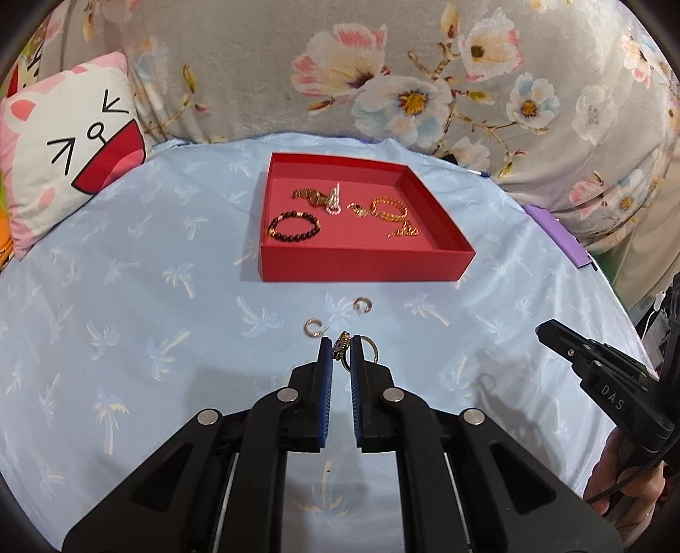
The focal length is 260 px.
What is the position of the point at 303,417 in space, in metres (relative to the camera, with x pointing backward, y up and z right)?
(-0.073, -0.044, -0.012)

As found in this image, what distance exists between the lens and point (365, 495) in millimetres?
135

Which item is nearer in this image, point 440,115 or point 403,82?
point 403,82

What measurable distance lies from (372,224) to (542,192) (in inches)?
24.40

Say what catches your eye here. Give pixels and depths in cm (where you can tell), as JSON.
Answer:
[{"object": "blue sheet", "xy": [128, 298], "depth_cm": 20.4}, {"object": "dark bead bracelet", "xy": [293, 228]}, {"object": "gold ring", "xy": [342, 346]}, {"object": "red tray", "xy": [366, 265], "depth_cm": 26.4}]

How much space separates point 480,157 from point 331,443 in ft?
2.306

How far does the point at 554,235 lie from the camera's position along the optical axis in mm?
524

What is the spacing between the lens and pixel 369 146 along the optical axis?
529 mm

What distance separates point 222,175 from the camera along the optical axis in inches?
15.07

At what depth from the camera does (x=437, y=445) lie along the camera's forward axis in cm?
5.4

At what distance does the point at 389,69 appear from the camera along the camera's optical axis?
1.299 ft

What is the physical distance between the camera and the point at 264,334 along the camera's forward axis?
21.7cm

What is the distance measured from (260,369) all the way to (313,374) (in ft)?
0.397

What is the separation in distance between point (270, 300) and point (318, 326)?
0.174 feet

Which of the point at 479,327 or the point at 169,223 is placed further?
the point at 169,223

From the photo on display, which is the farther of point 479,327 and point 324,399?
point 479,327

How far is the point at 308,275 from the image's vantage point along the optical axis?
261mm

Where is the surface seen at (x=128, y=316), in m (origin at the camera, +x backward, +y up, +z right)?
(-0.191, -0.039, -0.206)
